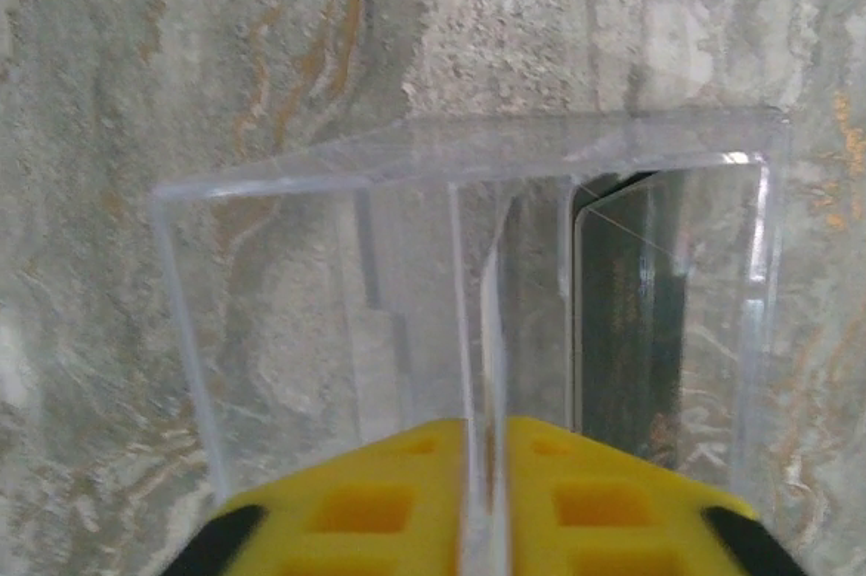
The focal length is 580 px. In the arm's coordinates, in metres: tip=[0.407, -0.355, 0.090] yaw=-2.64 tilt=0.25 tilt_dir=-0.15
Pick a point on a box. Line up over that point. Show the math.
Box: pixel (293, 322)
Where the gripper would land: (529, 303)
Gap right in the image ≈ -0.069 m
Gap up in the image ≈ -0.013 m
Image right, in the arm's axes = (cos(yaw), sin(yaw)) = (cos(-2.64), sin(-2.64)) = (-0.877, -0.481)
Image up, in the arm's axes = (-sin(yaw), cos(yaw)) = (0.481, -0.877)
Move = gap right * image right + gap up * image up = -0.069 * (-0.877, -0.481) + (-0.013) * (0.481, -0.877) = (0.054, 0.045) m
New position = tip + move = (0.407, -0.355) + (0.054, 0.045) = (0.461, -0.310) m
Length of the move = sqrt(0.054^2 + 0.045^2) = 0.070 m
Lined up already (within 0.02 m)? 0.070 >= 0.02, so no
